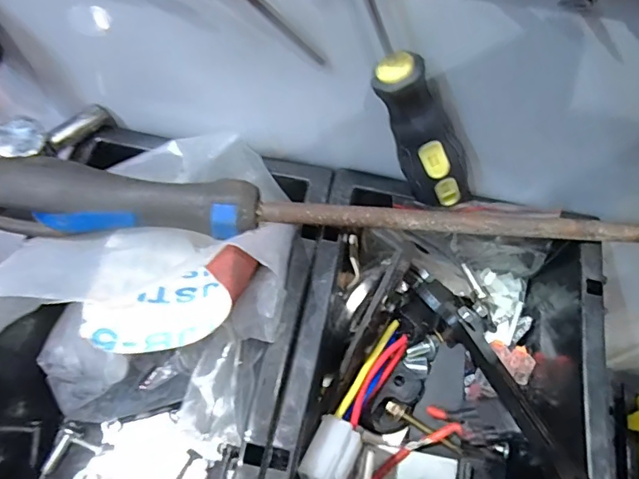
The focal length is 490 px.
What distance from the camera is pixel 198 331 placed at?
168 millimetres

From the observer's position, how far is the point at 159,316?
0.579 feet

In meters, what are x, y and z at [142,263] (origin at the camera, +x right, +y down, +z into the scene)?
(-0.071, 0.010, 0.200)

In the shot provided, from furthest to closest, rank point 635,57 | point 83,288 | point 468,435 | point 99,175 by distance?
1. point 468,435
2. point 99,175
3. point 83,288
4. point 635,57

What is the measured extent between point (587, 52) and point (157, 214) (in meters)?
0.160

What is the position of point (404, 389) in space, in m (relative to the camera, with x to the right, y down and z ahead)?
(0.042, 0.074, 0.240)

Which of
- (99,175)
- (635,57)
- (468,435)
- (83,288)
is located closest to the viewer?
(635,57)

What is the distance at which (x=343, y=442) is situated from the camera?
199 millimetres

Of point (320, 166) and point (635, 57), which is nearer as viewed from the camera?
point (635, 57)

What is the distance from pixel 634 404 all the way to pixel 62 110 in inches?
17.55

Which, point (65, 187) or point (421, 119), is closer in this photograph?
point (421, 119)

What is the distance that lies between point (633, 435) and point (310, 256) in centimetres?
32.8

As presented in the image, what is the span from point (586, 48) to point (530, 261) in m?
0.122

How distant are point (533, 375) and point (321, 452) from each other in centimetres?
10.8

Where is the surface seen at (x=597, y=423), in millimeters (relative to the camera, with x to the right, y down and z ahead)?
(103, 68, 177)

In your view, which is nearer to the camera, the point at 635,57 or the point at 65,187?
the point at 635,57

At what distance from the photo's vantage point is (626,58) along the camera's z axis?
0.145 m

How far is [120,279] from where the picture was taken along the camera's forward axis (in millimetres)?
187

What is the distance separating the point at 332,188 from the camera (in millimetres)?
224

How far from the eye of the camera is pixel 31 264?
19.2cm

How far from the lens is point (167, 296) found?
0.189 meters

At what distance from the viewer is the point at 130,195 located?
0.194 metres

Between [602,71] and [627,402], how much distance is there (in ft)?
1.096
